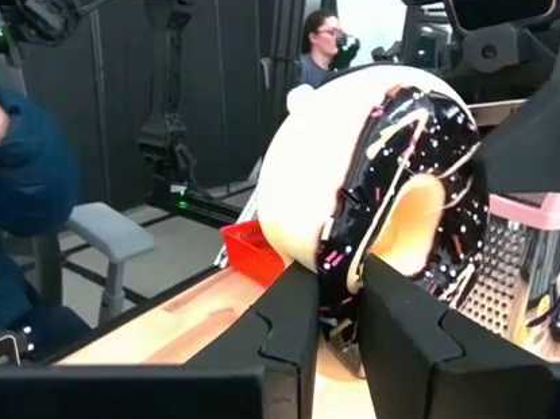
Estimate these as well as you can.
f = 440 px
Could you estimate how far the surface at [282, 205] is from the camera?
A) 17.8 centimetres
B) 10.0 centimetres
B
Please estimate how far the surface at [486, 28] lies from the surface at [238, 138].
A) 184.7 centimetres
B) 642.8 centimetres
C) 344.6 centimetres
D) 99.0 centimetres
C
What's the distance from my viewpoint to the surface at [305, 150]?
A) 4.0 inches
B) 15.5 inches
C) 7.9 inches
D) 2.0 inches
A
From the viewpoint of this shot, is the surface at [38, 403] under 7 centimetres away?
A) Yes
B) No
A
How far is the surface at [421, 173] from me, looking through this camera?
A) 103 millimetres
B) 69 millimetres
A
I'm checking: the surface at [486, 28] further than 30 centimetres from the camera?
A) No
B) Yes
A
